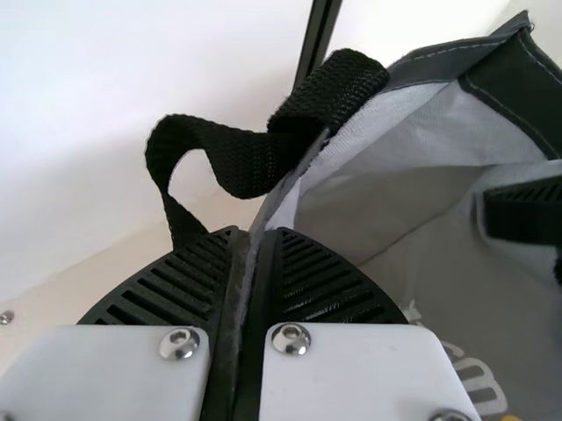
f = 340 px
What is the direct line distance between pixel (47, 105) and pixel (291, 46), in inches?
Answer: 9.2 in
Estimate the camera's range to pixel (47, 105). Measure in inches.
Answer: 9.7 in
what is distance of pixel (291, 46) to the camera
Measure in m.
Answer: 0.360 m
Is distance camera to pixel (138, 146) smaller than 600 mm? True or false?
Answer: true
